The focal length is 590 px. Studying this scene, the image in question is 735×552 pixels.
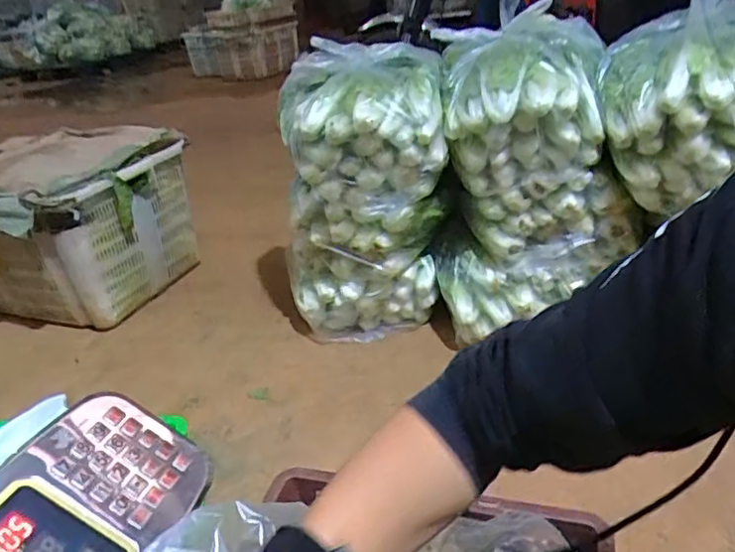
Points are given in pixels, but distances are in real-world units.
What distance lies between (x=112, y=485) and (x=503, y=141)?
2.854ft

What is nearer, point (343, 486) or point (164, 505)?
point (343, 486)

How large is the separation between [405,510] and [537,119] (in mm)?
881

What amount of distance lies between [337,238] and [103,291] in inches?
24.55

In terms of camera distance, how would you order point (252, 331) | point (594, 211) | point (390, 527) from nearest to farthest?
point (390, 527) → point (594, 211) → point (252, 331)

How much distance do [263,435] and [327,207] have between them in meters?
0.455

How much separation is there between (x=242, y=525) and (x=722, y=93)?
36.96 inches

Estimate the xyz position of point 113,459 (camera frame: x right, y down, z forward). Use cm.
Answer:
(-23.3, 16.8, 54.0)

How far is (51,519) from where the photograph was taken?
0.484m

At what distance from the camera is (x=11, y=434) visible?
86.7 centimetres

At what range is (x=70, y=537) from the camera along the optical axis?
0.482 meters

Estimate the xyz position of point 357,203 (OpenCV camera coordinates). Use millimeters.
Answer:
(-20, -143, 1158)

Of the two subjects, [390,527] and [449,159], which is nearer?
[390,527]

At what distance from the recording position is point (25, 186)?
1.334 metres

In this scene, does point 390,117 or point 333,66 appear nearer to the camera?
point 390,117

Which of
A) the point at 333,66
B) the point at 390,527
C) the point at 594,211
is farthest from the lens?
the point at 333,66

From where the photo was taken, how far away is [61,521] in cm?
48.7

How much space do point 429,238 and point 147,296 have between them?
77.1cm

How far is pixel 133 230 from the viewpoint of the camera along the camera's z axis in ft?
4.659

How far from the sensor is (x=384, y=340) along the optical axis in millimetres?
1303

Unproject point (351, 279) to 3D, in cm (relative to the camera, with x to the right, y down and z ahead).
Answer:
(-3.4, 0.7, 126.4)

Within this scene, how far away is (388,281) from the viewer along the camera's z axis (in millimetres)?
1224

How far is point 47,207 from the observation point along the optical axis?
1.236 meters
